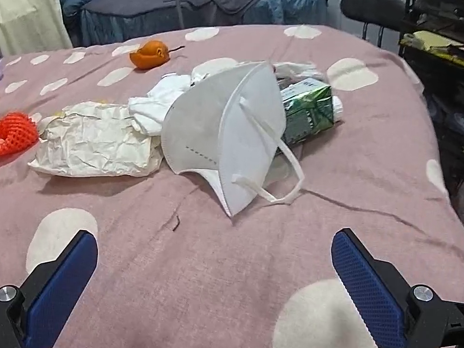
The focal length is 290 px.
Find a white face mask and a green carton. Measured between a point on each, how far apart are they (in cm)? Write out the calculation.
White face mask: at (233, 129), depth ≈ 19.6 cm
Green carton: at (309, 111), depth ≈ 26.6 cm
Gap across the image ≈ 8.1 cm
Depth gap = 26.6 − 19.6 = 7.0 cm
Distance = √(gap across the image² + depth gap²) = √(8.1² + 7.0²) = 10.7 cm
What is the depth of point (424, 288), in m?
0.063
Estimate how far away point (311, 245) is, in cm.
16.4
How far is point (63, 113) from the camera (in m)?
0.270
